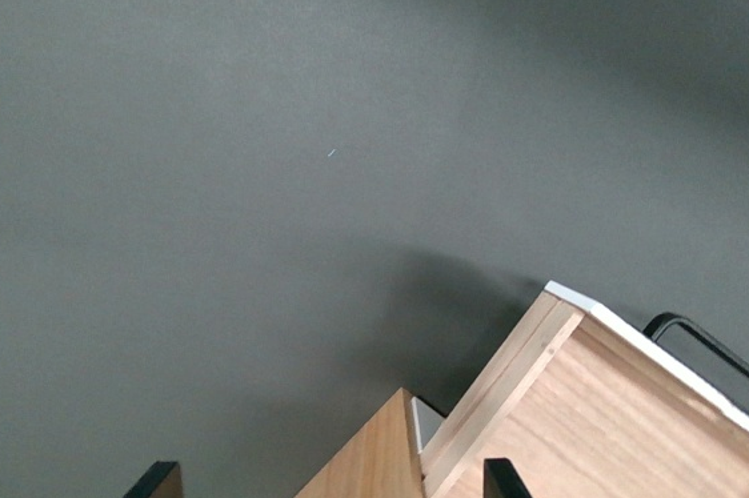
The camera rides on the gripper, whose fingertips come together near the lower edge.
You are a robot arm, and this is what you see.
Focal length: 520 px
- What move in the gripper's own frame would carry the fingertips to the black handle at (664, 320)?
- Travel 241 mm right, 25 mm up and 239 mm forward.
